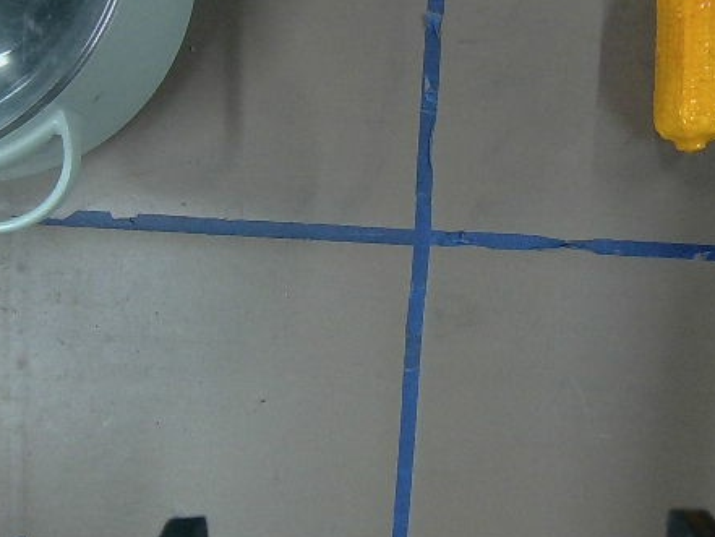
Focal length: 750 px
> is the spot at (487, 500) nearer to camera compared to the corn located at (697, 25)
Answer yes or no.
no
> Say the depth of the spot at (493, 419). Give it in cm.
Somewhere near 47.6 cm.
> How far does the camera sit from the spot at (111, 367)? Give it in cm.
That's 46.9 cm.
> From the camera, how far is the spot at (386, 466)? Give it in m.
The depth is 0.480 m.
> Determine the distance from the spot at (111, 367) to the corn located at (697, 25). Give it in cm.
About 39.6 cm apart.
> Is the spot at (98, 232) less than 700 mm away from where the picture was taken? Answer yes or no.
yes
